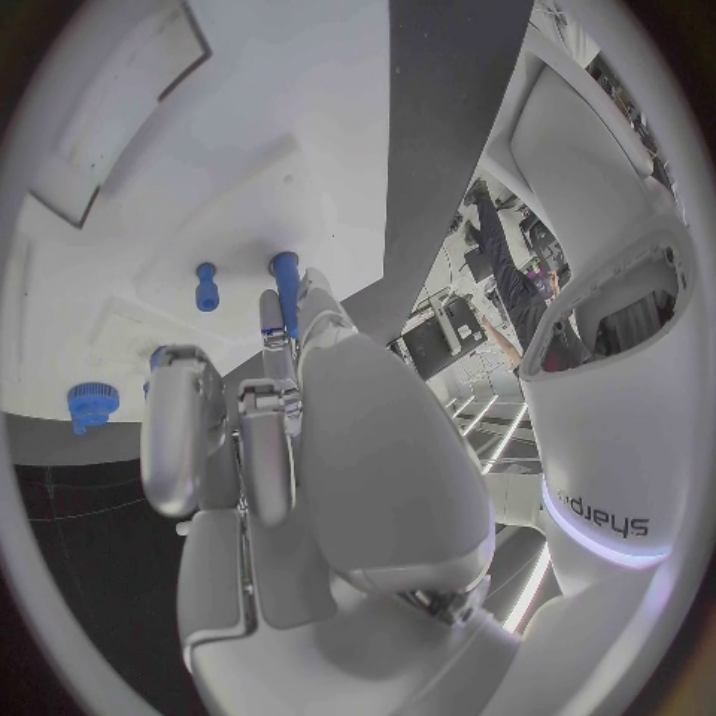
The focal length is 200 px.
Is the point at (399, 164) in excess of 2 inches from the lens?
yes
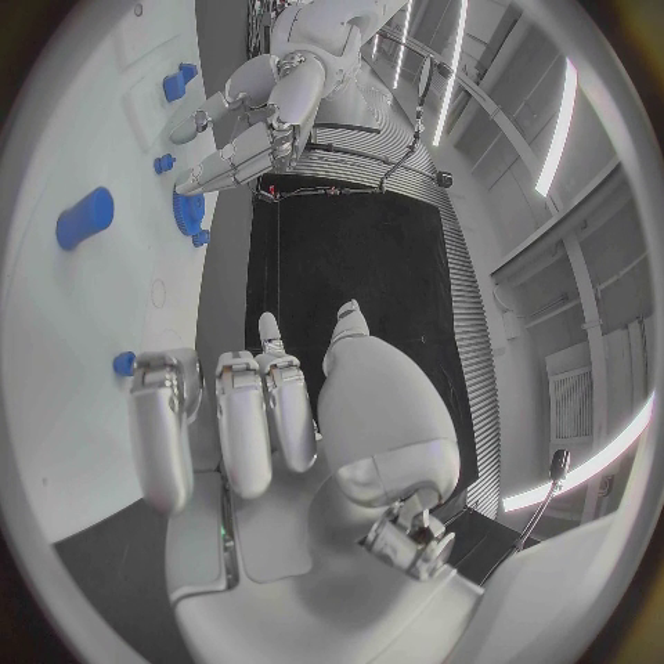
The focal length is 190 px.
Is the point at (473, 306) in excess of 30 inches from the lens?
yes
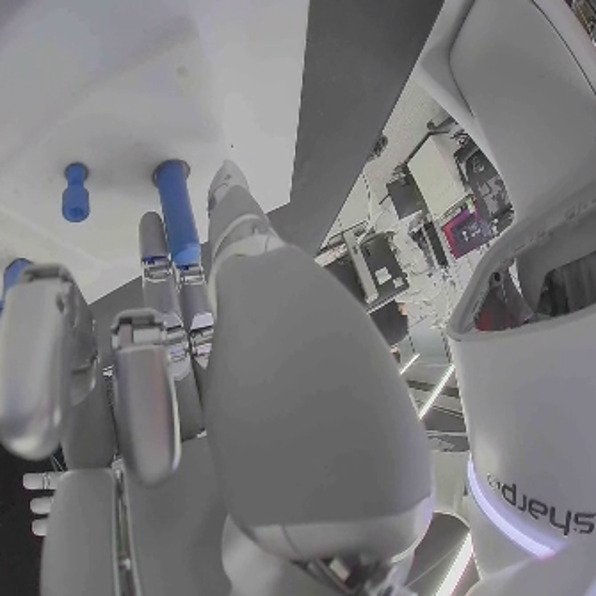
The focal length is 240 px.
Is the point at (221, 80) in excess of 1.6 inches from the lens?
yes
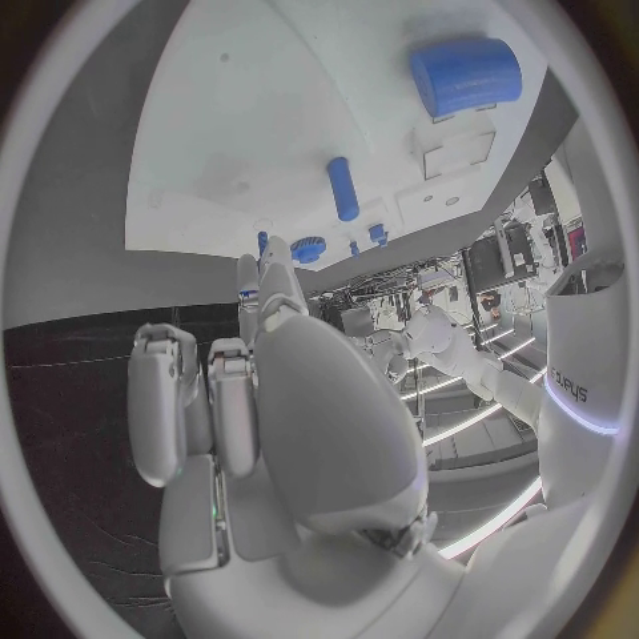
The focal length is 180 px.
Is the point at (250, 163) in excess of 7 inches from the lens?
no
